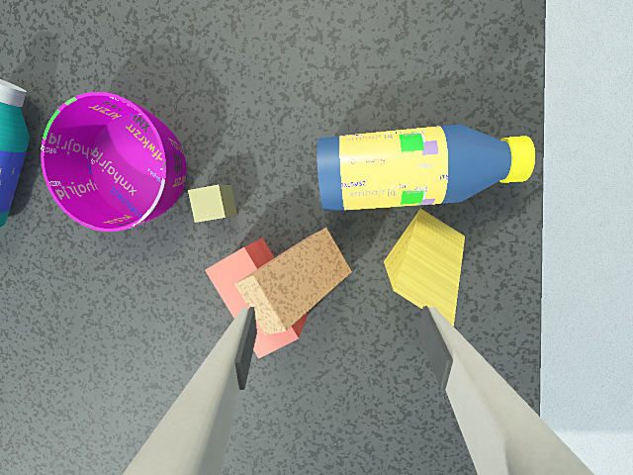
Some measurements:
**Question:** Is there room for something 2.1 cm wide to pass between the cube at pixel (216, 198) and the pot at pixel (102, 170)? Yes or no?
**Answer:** no

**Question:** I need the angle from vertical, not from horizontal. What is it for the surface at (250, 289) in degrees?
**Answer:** 54

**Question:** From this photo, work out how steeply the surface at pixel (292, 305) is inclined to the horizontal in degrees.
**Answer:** 54

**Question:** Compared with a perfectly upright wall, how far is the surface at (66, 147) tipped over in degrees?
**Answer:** 8

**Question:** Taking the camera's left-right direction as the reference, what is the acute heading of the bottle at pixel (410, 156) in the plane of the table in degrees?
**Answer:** 4

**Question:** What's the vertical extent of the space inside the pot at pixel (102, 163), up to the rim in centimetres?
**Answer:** 3.8

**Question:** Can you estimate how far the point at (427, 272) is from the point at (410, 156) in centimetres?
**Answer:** 7.6

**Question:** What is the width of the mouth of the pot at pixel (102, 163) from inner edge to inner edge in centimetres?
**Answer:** 9.8

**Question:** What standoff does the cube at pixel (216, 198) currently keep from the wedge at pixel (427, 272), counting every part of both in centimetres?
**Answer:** 13.0

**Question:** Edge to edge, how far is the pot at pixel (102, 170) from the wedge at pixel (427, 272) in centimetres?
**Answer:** 17.5

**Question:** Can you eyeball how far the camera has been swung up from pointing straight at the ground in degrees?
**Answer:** 11

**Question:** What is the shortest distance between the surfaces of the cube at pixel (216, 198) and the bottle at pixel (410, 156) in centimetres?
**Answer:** 7.8

